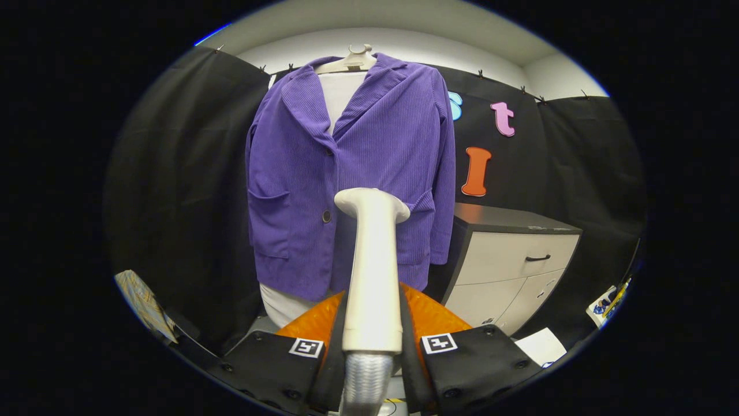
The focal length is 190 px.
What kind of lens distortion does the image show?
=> Circular fisheye distortion
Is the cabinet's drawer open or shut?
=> The cabinet's drawer is shut.
Checking: how far is the point at <480, 245> from my camera right now (centimetres)? Leave out the unit.
=> 35.1
Is it the purple corduroy jacket at <346, 174> or the grey-topped cabinet at <508, 253> that's closer to the camera?
=> purple corduroy jacket
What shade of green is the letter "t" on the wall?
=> It isn't green; it's pink.
Compute the depth of the point at <449, 331> in camera coordinates. (in centimetres) Leave out the unit.
=> 7.3
How far is the point at <250, 133> from me, looking through this camera (centimetres)? Leave out the unit.
=> 31.2
